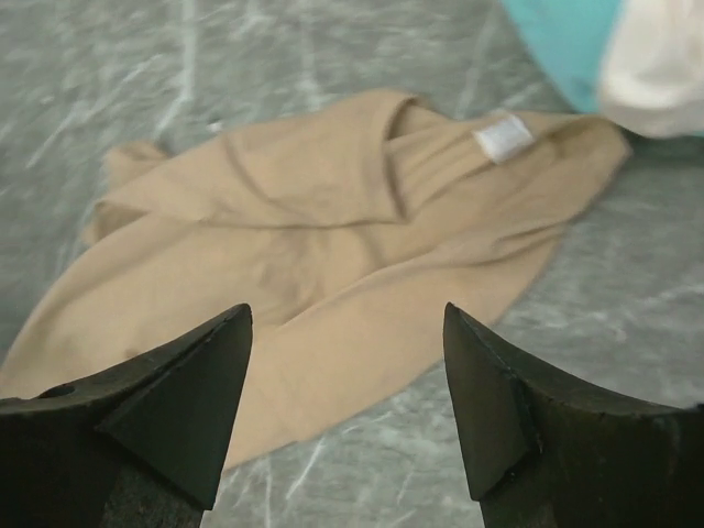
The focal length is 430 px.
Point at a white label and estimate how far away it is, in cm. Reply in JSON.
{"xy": [503, 136], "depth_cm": 31.7}
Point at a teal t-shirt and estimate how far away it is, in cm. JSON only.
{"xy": [567, 33], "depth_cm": 24.6}
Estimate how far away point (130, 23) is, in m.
0.39
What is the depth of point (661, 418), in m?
0.04
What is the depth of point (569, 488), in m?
0.06
